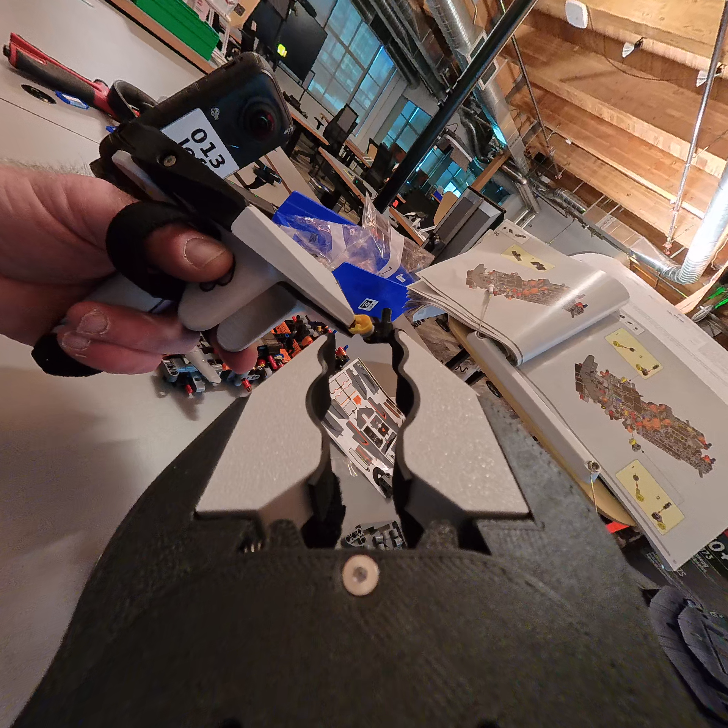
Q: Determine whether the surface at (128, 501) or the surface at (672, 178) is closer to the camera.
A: the surface at (128, 501)
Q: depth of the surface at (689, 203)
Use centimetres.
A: ~409.6 centimetres
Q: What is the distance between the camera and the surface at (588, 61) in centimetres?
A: ~392.5 centimetres
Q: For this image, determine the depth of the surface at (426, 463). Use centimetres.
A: ~7.3 centimetres
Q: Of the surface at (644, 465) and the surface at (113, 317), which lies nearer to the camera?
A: the surface at (113, 317)
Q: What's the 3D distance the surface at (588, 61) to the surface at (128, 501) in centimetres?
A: ~623.4 centimetres
